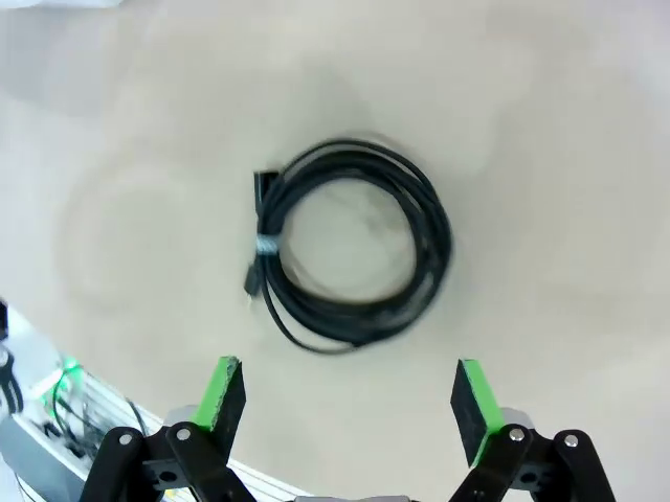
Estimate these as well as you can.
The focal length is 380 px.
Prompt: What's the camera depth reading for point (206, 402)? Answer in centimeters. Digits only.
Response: 10.3

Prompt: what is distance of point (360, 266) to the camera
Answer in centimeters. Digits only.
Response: 26.1

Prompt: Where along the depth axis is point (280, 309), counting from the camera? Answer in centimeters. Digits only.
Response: 27.9

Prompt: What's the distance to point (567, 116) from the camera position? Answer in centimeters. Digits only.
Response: 20.8

